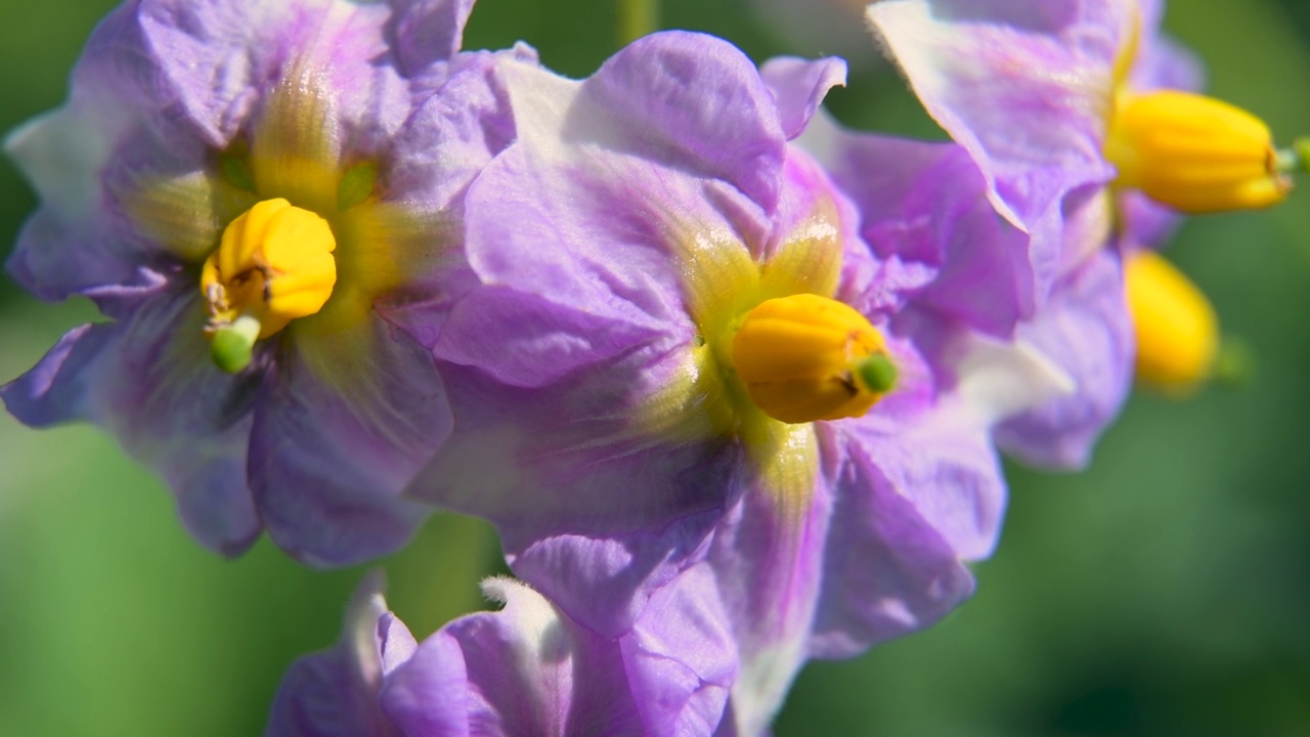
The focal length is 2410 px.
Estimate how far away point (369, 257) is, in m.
0.099
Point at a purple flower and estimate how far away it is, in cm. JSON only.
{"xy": [711, 369], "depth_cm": 9.9}
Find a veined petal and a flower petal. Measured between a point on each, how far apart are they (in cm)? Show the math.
Veined petal: at (579, 485), depth ≈ 9.6 cm
Flower petal: at (664, 111), depth ≈ 9.6 cm
Offset in the image plane ≈ 1.5 cm
Depth offset = 9.6 - 9.6 = 0.0 cm
Straight-line distance = √(offset in the image plane² + depth offset²) = √(1.5² + 0.0²) = 1.5 cm
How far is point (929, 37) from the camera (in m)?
0.104
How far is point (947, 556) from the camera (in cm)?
10.5
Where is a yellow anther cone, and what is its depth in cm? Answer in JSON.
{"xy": [1193, 153], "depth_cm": 11.5}
